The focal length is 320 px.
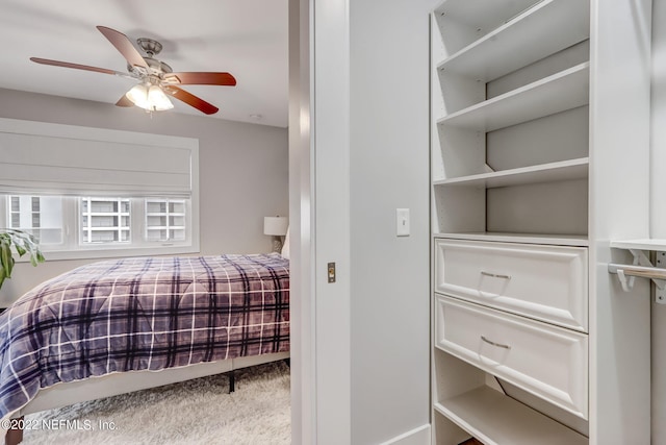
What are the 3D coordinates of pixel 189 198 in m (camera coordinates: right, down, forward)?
(-1.81, -0.30, 4.02)

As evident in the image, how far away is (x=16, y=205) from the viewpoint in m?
3.33

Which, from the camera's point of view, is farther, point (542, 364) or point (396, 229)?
point (396, 229)

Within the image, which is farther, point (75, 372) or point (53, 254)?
point (53, 254)

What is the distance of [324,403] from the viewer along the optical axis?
1.17 m

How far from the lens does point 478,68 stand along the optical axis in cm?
145

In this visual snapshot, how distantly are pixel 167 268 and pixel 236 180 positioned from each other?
81.3 inches

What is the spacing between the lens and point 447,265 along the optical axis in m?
1.41

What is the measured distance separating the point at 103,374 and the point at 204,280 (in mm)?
718

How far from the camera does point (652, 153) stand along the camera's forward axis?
3.61ft

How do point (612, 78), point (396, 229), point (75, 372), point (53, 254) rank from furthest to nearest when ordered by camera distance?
point (53, 254), point (75, 372), point (396, 229), point (612, 78)

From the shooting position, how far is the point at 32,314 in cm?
168

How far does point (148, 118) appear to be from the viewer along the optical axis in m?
3.77

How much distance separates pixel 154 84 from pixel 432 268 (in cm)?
240

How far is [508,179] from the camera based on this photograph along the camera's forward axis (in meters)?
1.30

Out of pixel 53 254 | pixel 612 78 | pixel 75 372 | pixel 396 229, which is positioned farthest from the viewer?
pixel 53 254

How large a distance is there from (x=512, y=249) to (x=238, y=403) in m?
1.83

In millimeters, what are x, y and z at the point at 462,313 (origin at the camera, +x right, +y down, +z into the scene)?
(547, 382, 1340)

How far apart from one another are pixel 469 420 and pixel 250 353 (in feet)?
4.41

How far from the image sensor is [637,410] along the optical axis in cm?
106

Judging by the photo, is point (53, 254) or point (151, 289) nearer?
point (151, 289)

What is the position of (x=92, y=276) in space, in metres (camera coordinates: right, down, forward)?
(-1.53, 0.34, 2.01)

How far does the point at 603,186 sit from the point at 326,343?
3.36ft
